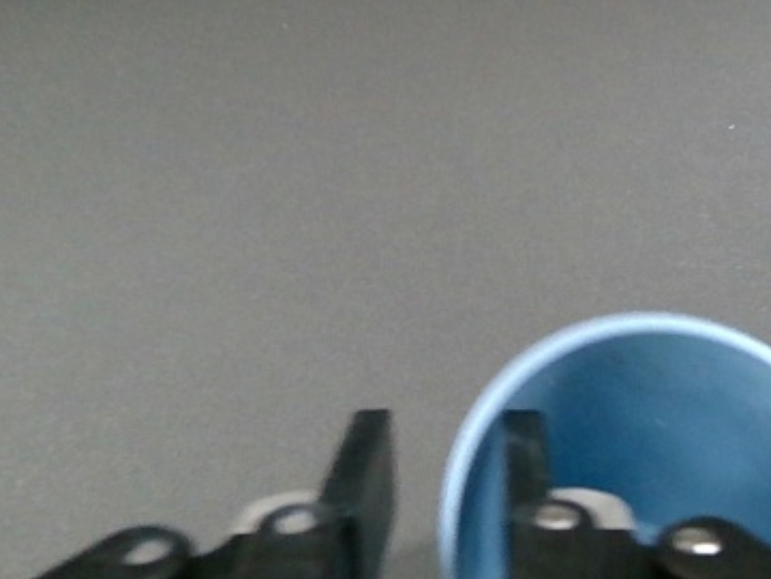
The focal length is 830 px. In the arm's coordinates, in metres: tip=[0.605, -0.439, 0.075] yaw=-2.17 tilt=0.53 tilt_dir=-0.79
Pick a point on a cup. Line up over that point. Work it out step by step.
Cup: pixel (673, 412)
Going straight down, the gripper lands at: (449, 495)
Offset right in the picture ≈ 0.051 m
Offset up in the picture ≈ 0.017 m
Picture right, in the arm's axes = (cos(yaw), sin(yaw)) = (cos(-2.17), sin(-2.17)) = (-0.564, -0.826)
Picture up, in the arm's axes = (-sin(yaw), cos(yaw)) = (0.826, -0.564)
Move = offset right * picture right + offset up * picture up = 0.051 * (-0.564, -0.826) + 0.017 * (0.826, -0.564) = (-0.015, -0.052) m
Target = tip + move = (0.605, -0.439) + (-0.015, -0.052) = (0.590, -0.491) m
Distance to move = sqrt((-0.015)^2 + (-0.052)^2) = 0.054 m
Already lined up (within 0.02 m)? 0.054 >= 0.02, so no
